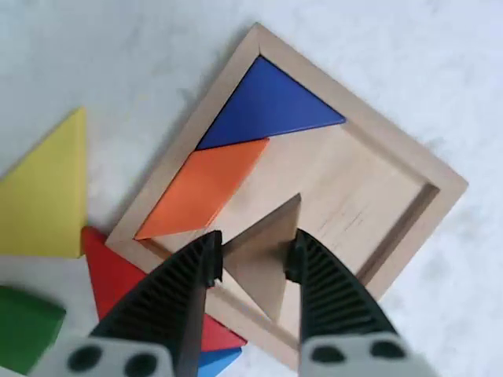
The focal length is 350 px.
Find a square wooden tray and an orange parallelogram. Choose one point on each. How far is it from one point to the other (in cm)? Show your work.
Square wooden tray: at (408, 204), depth ~ 17.2 cm
Orange parallelogram: at (204, 189), depth ~ 16.3 cm
Offset in the image plane ~ 9.7 cm
Depth offset = 17.2 - 16.3 = 0.9 cm
Total distance = sqrt(offset in the image plane**2 + depth offset**2) = sqrt(9.7**2 + 0.9**2) = 9.7 cm
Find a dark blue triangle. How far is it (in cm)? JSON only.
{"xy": [268, 105], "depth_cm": 15.9}
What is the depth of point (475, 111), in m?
0.167
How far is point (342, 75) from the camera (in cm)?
16.1
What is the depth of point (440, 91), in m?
0.164
